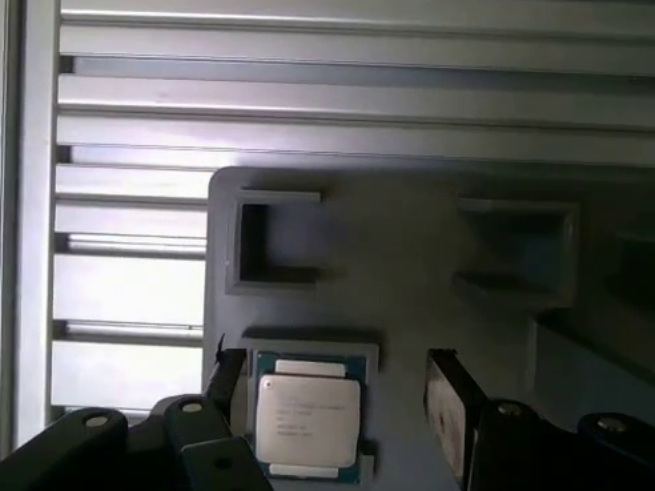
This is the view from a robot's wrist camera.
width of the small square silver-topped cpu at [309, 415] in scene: 1.6 in
